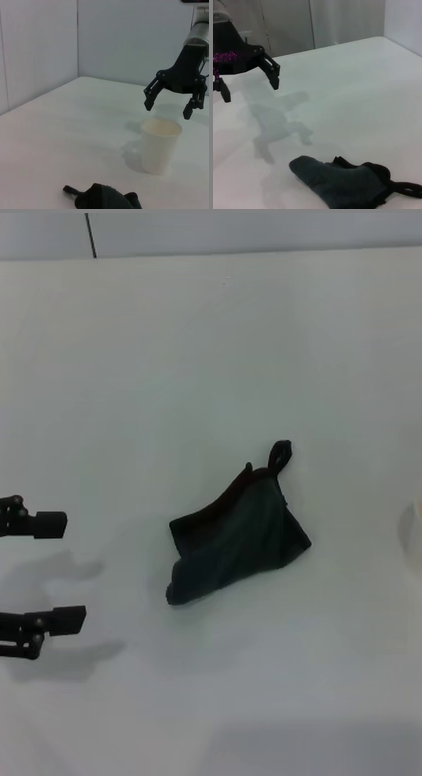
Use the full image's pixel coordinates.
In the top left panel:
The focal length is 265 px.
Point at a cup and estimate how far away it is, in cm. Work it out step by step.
Pixel: (159, 146)
Opposite edges: (161, 117), (161, 174)
Size in pixels = 174 − 117 = 57 px
True size ≈ 9.8 cm
Distance = focal length × true size / size in pixels = 265 × 9.8 / 57 = 45.6 cm
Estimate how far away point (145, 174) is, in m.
0.45
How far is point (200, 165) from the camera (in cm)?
49.9
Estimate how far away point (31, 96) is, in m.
0.70
